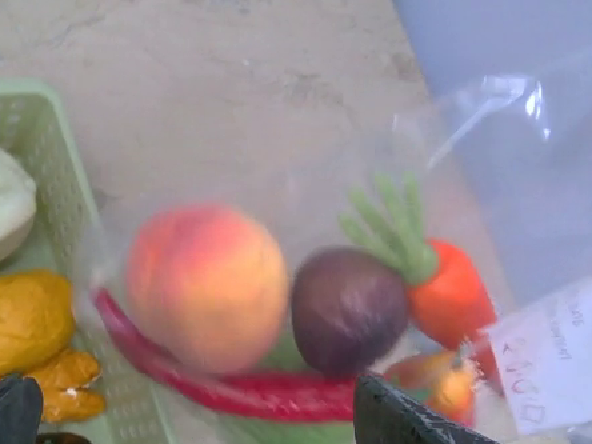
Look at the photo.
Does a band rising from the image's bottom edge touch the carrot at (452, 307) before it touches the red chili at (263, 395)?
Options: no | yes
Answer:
no
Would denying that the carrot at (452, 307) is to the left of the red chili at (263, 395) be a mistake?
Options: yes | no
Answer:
no
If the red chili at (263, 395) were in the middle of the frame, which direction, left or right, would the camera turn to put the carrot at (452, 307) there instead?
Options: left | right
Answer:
right
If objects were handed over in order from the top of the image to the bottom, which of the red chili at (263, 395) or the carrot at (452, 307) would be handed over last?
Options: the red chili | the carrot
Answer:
the red chili
